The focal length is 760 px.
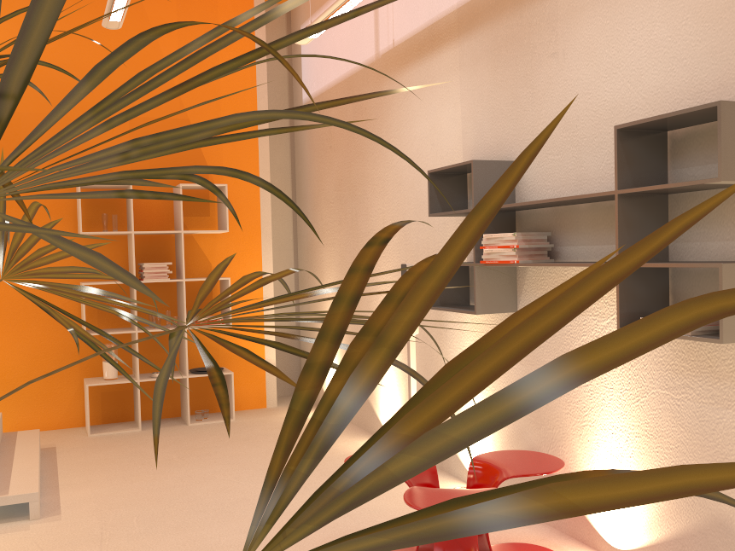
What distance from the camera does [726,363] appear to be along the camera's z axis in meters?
2.79

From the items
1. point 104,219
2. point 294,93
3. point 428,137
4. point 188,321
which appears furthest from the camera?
point 294,93

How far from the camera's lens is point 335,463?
197 inches

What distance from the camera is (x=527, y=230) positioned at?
3.88 meters

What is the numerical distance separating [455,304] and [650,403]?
1440 millimetres

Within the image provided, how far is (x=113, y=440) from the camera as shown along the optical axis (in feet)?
18.9

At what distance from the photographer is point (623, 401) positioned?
3.29 meters

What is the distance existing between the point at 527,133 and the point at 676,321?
11.0ft

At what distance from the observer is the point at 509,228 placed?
396 cm

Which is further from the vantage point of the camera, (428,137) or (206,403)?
(206,403)

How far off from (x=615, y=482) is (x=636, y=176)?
255 centimetres

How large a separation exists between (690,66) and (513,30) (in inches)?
48.3

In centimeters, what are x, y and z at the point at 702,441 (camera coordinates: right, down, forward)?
(127, 63, 290)

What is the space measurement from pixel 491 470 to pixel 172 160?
14.2 ft

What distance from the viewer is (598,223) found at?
11.1 ft

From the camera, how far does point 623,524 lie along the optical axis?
3.31 m

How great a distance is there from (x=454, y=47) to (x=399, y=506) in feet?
8.68

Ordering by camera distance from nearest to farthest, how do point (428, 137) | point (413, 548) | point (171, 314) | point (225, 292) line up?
1. point (225, 292)
2. point (413, 548)
3. point (428, 137)
4. point (171, 314)

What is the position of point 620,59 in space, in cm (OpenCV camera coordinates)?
(107, -91, 324)

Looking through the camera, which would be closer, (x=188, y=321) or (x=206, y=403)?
(x=188, y=321)

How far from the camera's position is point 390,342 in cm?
72

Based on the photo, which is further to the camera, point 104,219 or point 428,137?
point 104,219

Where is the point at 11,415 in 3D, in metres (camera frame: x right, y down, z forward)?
(-2.88, 1.14, 6.04)
